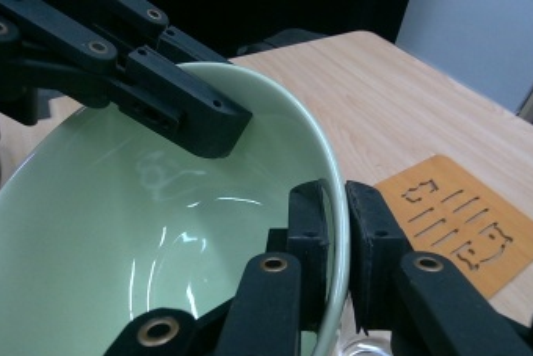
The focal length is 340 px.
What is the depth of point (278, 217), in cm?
15.8
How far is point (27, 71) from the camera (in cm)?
10.0
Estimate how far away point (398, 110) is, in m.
0.449
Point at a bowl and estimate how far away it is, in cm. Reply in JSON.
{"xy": [124, 225], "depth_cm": 16.4}
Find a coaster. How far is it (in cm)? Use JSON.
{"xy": [460, 223], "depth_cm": 31.9}
